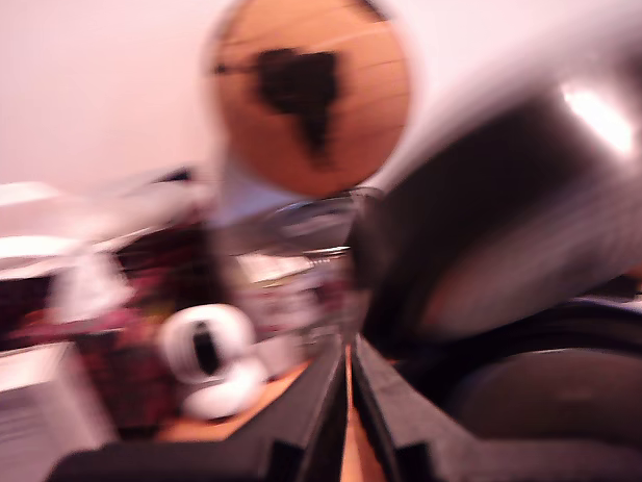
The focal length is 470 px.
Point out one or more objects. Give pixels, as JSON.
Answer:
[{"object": "raised lid", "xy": [512, 230]}]

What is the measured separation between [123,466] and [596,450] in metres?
0.055

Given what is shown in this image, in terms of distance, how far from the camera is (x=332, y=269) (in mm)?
632

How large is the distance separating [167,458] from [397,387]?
5.4 cm

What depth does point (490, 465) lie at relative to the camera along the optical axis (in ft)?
0.174

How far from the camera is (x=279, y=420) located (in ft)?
0.283

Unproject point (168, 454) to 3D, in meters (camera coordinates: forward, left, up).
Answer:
(0.057, 0.018, -0.026)

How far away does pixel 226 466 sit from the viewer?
5.5cm

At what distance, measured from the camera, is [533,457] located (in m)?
0.054

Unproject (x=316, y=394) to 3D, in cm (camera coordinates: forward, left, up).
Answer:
(9.6, 0.1, -3.1)

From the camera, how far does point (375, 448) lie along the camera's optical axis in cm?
9.1

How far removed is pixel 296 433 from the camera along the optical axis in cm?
8.1

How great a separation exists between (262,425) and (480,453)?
42mm

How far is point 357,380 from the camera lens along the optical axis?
0.350 feet
